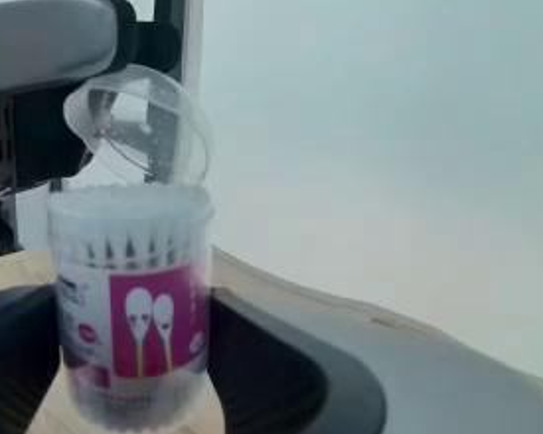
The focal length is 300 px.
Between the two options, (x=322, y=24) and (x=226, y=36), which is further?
(x=226, y=36)

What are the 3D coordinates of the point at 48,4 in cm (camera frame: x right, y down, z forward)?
(-6.0, -6.2, 5.5)

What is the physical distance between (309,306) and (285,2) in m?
0.90

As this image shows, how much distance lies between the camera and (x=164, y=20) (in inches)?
36.96

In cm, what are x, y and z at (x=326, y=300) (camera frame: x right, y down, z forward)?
(11.9, 17.4, 67.4)

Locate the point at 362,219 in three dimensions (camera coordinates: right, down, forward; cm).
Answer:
(28.2, 1.3, 100.4)

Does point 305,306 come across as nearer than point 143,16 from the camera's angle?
Yes

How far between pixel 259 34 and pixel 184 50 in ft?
1.08

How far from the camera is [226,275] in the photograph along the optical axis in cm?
67.5

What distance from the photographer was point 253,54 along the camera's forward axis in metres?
0.97

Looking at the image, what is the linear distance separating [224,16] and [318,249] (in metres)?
0.90

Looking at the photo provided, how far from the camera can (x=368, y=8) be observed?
0.81m

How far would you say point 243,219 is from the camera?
1.18 metres

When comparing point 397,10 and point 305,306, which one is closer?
point 305,306

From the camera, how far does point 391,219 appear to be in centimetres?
97.0

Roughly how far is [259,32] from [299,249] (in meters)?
0.77

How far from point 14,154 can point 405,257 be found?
3.402 feet

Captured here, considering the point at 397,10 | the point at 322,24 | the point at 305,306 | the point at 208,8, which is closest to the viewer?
the point at 305,306

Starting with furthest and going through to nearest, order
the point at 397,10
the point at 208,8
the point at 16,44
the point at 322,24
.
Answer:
1. the point at 208,8
2. the point at 322,24
3. the point at 397,10
4. the point at 16,44

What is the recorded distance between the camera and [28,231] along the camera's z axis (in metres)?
1.47

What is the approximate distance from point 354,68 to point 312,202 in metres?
0.44

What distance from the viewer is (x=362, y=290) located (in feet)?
3.51

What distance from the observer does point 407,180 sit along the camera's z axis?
0.92m
